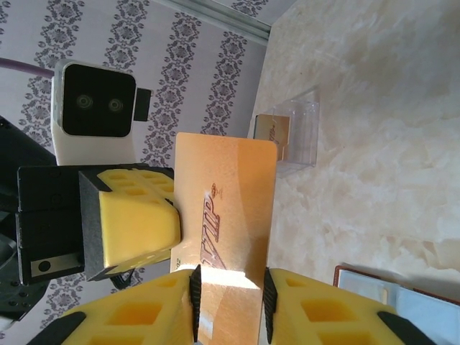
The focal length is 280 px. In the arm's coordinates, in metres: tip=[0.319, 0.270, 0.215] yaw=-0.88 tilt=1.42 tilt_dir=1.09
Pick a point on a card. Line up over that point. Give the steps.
Card: pixel (226, 208)
Going straight down, the gripper lands at: (255, 285)
Offset right in the picture ≈ 0.007 m, after correcting for the viewing angle (in raw pixels, the point is left of the landing spot)
Offset up in the picture ≈ 0.024 m
Picture right, in the arm's axes = (cos(yaw), sin(yaw)) = (cos(-0.88), sin(-0.88)) = (0.637, -0.771)
Picture up, in the arm's axes = (-sin(yaw), cos(yaw)) = (0.771, 0.637)
Move = offset right × picture right + offset up × picture up = 0.007 × (0.637, -0.771) + 0.024 × (0.771, 0.637) = (0.023, 0.010) m
Target = tip + move = (0.319, 0.270) + (0.023, 0.010) = (0.342, 0.280) m
Length of the move = √(0.023² + 0.010²) = 0.025 m
Lined up before moving (within 0.02 m)? 0.025 ≥ 0.02, so no
